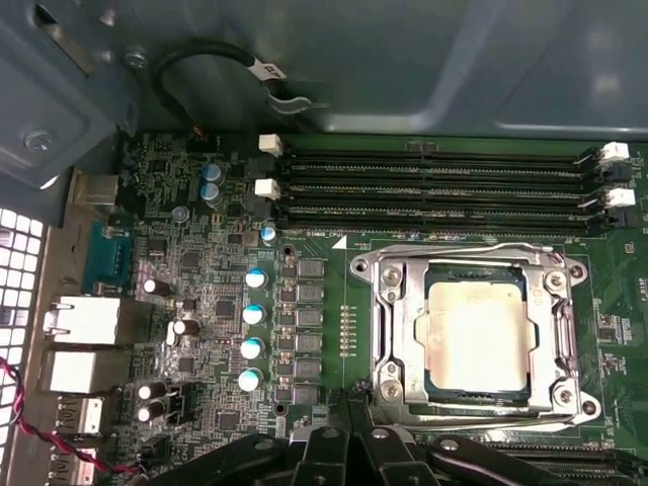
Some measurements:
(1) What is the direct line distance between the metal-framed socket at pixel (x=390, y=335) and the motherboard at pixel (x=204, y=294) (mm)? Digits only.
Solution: 82
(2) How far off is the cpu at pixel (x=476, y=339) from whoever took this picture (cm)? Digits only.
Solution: 16.2
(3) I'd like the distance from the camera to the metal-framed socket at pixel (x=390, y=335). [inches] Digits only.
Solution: 6.5
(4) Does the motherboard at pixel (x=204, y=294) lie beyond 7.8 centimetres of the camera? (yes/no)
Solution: yes
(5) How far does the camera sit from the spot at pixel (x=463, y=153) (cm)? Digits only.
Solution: 18.6
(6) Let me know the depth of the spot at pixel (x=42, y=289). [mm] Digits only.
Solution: 142
